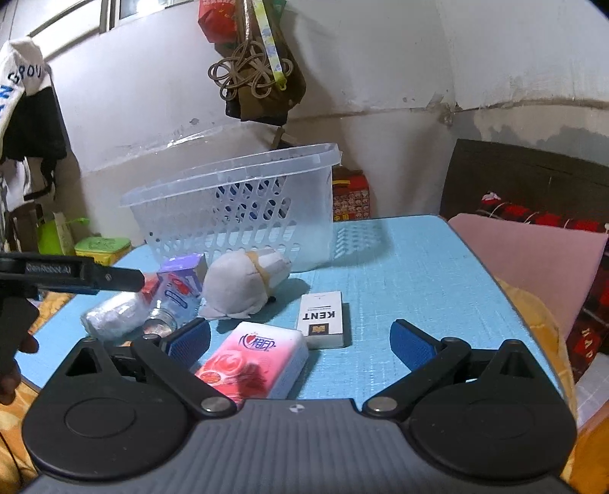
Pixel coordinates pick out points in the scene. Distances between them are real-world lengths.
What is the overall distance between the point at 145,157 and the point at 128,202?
0.941 m

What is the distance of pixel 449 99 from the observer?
1.082 metres

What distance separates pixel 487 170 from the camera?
929 mm

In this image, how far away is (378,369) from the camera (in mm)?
180

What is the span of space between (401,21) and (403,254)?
4.186ft

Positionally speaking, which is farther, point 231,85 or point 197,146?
point 197,146

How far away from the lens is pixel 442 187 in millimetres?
1249

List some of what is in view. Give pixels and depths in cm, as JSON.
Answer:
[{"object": "pink tissue pack", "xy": [255, 361], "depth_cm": 17.4}, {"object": "dark headboard", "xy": [525, 182], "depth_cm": 72.8}, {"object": "pink board", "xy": [533, 266], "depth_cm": 53.7}, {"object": "wall", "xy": [171, 82], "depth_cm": 92.6}, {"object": "white KENT pack", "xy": [324, 319], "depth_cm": 21.7}]

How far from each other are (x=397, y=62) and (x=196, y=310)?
1288mm

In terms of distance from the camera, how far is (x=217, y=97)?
98.8 cm

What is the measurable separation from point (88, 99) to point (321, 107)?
3.539 feet

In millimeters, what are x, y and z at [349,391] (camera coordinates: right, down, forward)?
(30, 88, 167)

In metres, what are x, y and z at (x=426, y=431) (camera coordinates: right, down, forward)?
(0.024, 0.034, 0.044)

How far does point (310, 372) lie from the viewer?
189mm

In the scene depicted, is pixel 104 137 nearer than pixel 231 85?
No

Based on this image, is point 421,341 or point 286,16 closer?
point 421,341

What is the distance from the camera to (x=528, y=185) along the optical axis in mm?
717

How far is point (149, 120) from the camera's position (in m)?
0.974
